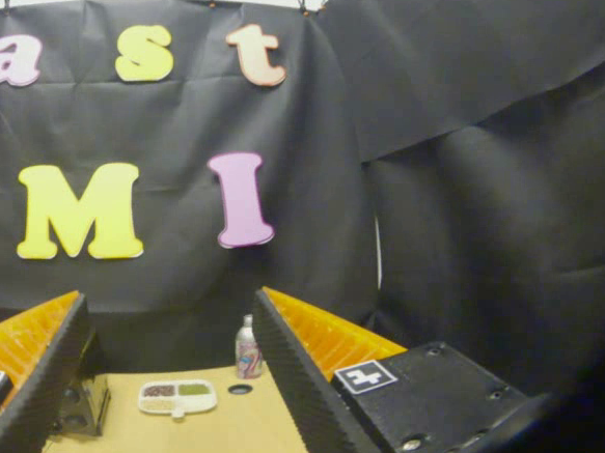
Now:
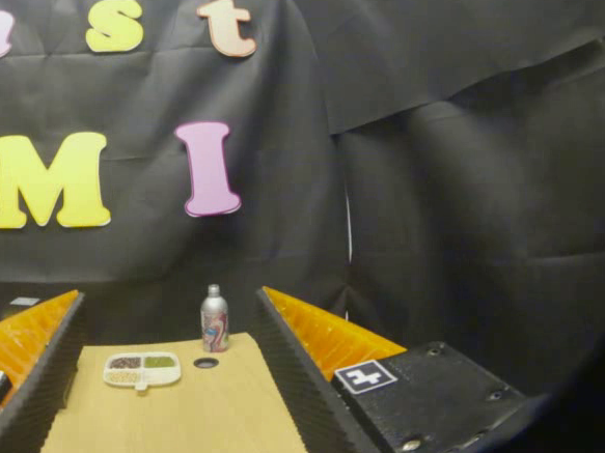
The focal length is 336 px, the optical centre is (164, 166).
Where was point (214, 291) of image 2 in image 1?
[249, 321]
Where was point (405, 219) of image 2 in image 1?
[434, 245]
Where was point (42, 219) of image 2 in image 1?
[73, 250]
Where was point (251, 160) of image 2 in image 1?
[284, 190]
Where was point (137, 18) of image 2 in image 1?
[166, 45]
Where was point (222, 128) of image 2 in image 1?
[255, 158]
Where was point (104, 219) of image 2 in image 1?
[136, 250]
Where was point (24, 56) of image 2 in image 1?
[53, 84]
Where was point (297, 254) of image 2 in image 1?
[328, 281]
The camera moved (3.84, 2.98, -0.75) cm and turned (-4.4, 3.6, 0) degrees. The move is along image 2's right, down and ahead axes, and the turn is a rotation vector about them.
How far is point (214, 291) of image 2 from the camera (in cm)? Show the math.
Same point in image 1: (249, 321)
Lens distortion: too large to triangulate
Estimated depth ≈ 81.9 cm
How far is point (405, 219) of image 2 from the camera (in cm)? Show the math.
Same point in image 1: (434, 245)
Lens distortion: too large to triangulate
Estimated depth ≈ 83.9 cm
